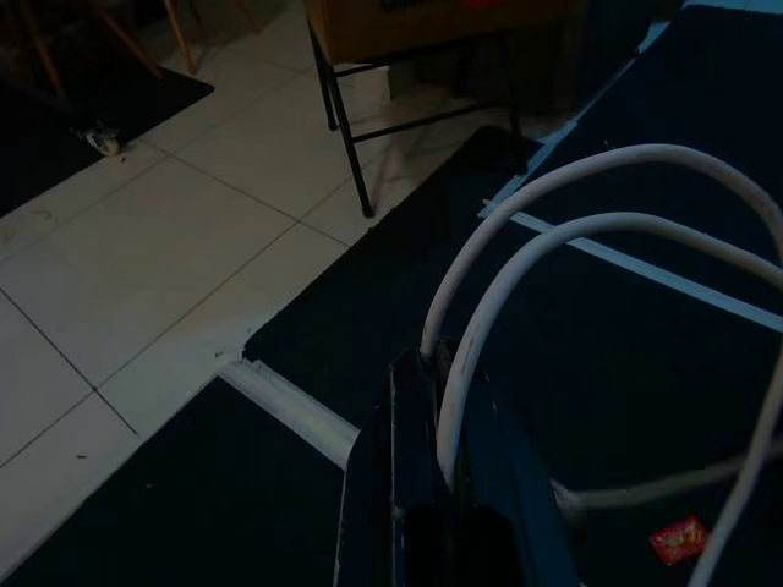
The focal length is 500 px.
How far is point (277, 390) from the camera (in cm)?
90.5
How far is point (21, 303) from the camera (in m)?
1.133
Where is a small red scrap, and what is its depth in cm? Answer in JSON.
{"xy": [673, 538], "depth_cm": 63.5}
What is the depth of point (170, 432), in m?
0.883
